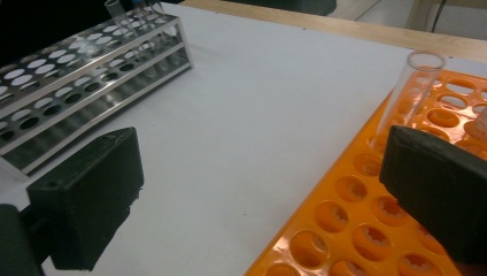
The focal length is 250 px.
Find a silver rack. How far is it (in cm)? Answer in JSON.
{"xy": [144, 62], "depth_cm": 30.7}
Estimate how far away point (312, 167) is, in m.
0.219
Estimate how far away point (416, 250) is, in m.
0.120
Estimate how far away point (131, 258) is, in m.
0.185
